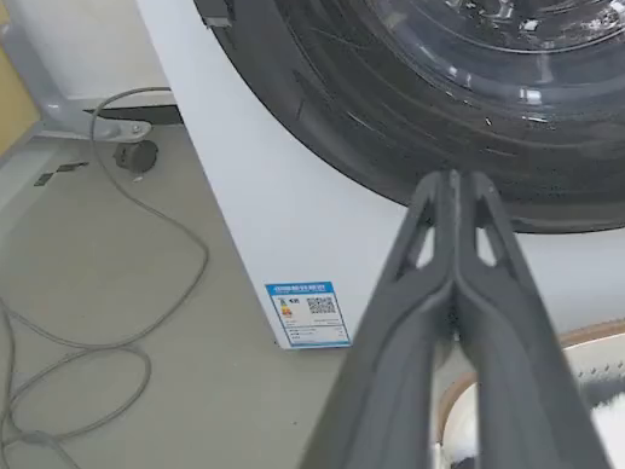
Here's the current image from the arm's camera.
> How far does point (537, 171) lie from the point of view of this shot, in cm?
43.4 centimetres.
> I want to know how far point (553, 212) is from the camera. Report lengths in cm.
44.5 centimetres.
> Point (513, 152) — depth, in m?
0.435 metres.
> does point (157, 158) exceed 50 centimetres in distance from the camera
Yes.
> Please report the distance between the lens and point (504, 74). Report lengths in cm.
44.2 centimetres.
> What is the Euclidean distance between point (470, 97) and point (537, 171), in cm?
7.8 centimetres.
